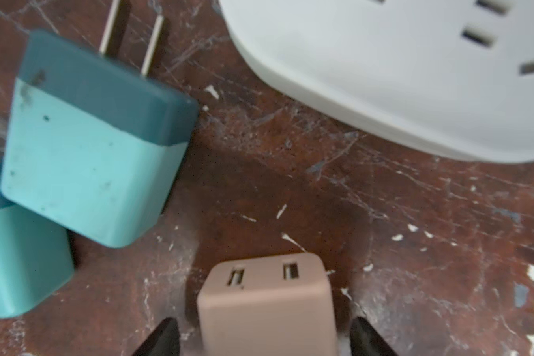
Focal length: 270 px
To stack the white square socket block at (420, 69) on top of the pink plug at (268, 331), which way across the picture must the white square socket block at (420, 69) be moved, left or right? Left.
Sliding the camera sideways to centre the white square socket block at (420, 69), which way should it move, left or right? Right.
